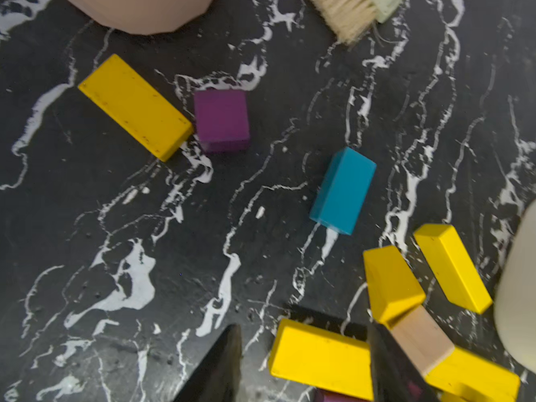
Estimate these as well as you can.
Relative to the claw's center line in the wrist camera, how far up or down is the purple cube?
A. down: 48mm
B. up: 48mm
Answer: B
Relative to the claw's center line in the wrist camera, how far up or down is the teal block (millimetres)?
Answer: Up: 4mm.
What depth would a depth sensor at the camera report for the purple cube?
A. 335mm
B. 36mm
C. 160mm
D. 76mm
Answer: C
How much approach distance remains between the fingertips and the teal block?
A. 95mm
B. 160mm
Answer: A
